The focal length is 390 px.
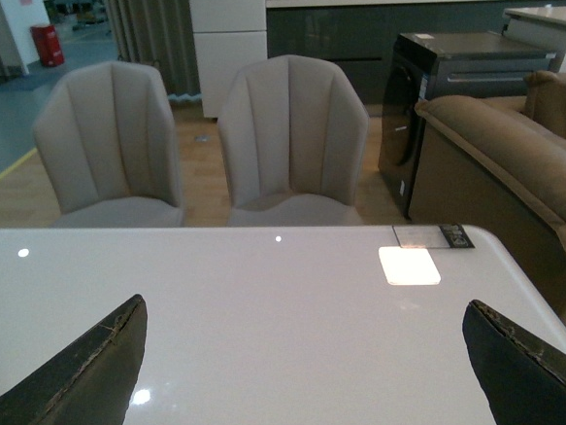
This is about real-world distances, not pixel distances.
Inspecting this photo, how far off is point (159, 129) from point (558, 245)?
1.193 metres

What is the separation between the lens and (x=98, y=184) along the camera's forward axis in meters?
1.363

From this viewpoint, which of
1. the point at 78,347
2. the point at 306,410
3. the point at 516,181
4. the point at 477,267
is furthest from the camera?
the point at 516,181

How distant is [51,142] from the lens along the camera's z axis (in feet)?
3.998

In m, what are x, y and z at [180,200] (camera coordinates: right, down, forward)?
(-0.375, -0.042, 1.399)

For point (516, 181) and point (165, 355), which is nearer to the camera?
point (165, 355)

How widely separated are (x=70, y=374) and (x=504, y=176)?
52.97 inches

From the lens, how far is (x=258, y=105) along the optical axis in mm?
1222

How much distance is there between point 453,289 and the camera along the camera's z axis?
631mm

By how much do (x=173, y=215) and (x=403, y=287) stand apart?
92.3 centimetres

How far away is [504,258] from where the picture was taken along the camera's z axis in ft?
2.310

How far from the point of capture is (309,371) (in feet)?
1.621

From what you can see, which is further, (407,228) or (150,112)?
(150,112)

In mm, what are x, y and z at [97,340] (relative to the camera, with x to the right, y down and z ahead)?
(-38, 27, 78)

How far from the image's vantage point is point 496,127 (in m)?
1.317

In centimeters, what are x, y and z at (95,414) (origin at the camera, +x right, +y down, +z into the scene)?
(-3.7, 4.0, 7.4)

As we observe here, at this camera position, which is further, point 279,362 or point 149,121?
point 149,121

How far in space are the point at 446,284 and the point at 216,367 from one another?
39.4 cm

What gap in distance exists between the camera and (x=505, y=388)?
0.275ft

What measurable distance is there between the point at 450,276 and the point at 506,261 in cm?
12.4

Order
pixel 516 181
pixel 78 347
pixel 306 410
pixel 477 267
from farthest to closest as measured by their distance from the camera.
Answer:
pixel 516 181, pixel 477 267, pixel 306 410, pixel 78 347

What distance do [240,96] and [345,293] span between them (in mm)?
773

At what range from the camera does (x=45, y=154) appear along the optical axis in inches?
48.23
